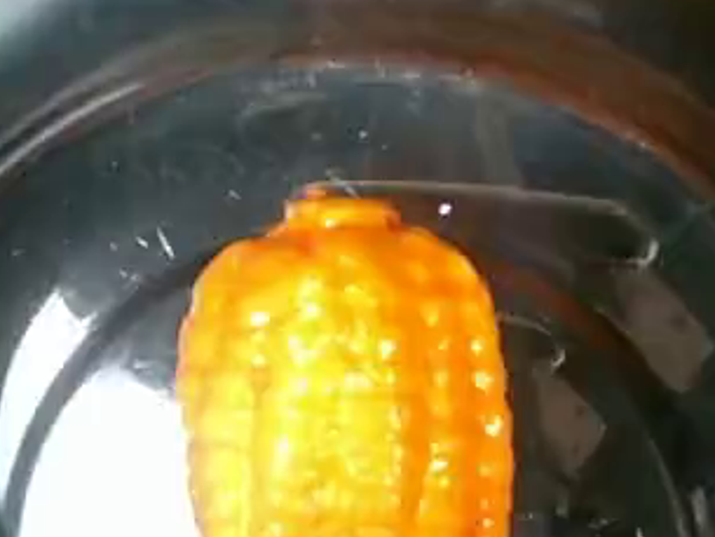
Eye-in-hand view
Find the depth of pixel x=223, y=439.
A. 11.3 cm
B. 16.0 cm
A

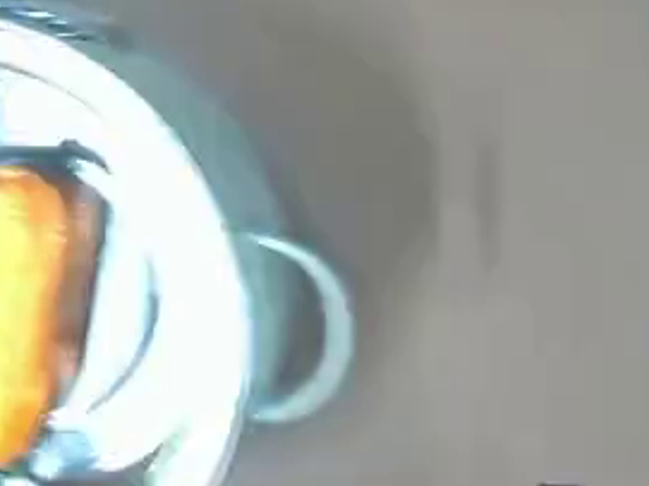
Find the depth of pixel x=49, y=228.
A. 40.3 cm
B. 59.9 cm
A

